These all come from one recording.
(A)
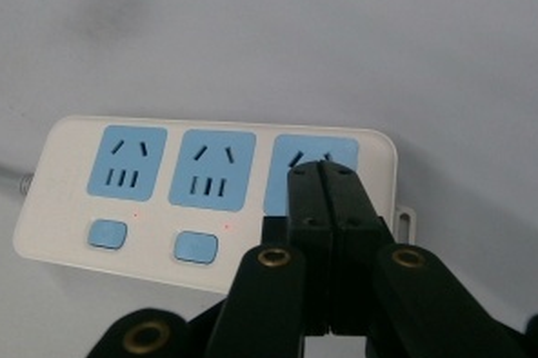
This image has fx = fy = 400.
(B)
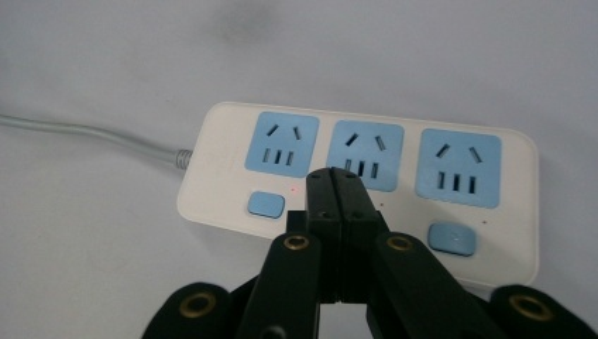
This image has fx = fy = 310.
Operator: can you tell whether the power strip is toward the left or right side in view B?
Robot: Right.
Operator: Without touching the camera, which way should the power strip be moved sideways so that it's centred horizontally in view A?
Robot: Right.
